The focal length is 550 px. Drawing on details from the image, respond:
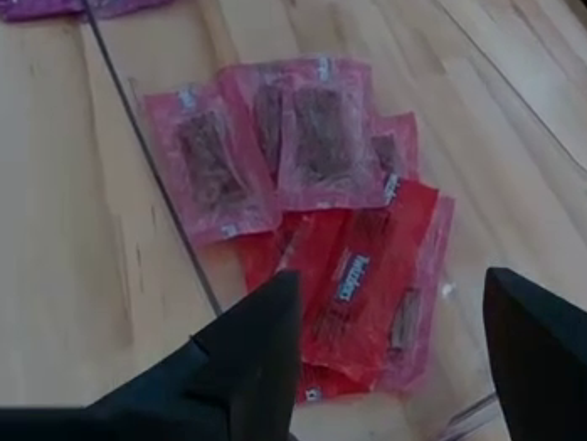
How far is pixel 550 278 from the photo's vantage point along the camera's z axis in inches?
11.74

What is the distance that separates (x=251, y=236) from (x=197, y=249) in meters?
0.028

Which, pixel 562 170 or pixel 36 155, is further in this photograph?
pixel 562 170

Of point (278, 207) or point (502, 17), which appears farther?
point (502, 17)

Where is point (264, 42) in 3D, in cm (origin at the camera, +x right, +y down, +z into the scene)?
(-1.9, -11.9, 36.5)

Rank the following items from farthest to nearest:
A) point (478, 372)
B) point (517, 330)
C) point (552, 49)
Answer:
point (552, 49) > point (478, 372) > point (517, 330)

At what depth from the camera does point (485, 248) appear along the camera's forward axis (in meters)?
0.303

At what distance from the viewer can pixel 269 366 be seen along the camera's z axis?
3.16 inches

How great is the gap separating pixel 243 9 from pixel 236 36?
1.09 inches

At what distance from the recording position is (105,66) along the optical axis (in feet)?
1.113

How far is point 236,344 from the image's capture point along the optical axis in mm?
75

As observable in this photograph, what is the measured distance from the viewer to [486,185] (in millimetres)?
325

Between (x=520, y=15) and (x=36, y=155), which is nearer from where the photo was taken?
(x=36, y=155)

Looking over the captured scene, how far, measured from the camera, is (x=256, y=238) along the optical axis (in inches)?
11.13

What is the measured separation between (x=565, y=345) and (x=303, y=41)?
33.1 cm

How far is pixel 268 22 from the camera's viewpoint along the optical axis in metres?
0.374

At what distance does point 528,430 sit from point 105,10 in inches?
14.28

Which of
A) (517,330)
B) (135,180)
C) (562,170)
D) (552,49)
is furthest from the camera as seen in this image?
(552,49)

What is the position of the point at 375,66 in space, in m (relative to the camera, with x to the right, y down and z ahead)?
(0.056, -0.104, 0.364)

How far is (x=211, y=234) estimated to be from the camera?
11.19 inches

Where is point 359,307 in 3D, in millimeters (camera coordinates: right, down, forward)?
(31, 40, 256)

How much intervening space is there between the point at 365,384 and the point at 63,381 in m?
0.134

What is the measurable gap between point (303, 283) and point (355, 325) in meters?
0.031
